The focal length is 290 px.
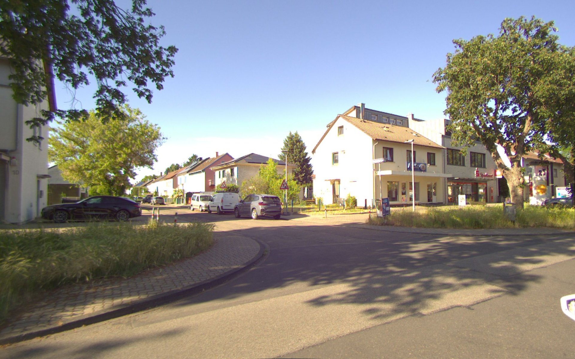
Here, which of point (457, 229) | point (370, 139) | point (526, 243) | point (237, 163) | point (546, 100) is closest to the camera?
point (526, 243)

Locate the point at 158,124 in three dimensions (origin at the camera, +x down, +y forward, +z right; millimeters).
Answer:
(-7148, 38165, -16951)

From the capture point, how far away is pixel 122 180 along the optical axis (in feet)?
121

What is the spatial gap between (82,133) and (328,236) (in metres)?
33.9

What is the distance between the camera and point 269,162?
3646 cm

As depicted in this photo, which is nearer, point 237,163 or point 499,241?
point 499,241

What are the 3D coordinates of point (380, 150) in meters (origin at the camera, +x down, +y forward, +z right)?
(-2.83, 27.42, 8.45)

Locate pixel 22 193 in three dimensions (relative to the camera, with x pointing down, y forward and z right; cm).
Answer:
(53, 1419, -1288)

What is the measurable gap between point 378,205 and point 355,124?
14964 millimetres

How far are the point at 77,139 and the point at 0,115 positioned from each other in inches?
858

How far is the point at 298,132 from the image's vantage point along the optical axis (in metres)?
65.4

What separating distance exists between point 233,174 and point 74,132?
19.3 meters

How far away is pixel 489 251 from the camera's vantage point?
7324mm

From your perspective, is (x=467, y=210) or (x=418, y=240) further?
(x=467, y=210)

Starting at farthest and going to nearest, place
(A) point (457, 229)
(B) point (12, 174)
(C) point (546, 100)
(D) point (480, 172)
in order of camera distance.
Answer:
(D) point (480, 172) > (C) point (546, 100) > (B) point (12, 174) > (A) point (457, 229)

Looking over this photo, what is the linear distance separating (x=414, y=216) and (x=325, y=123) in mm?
22741

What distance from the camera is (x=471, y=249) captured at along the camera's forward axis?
7699 millimetres

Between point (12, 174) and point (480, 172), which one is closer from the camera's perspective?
point (12, 174)

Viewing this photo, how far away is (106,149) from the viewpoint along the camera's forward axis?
3516cm

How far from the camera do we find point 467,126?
14500 millimetres

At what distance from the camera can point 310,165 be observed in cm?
6639

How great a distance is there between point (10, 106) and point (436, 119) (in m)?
36.5

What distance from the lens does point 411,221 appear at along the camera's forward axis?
13616 millimetres
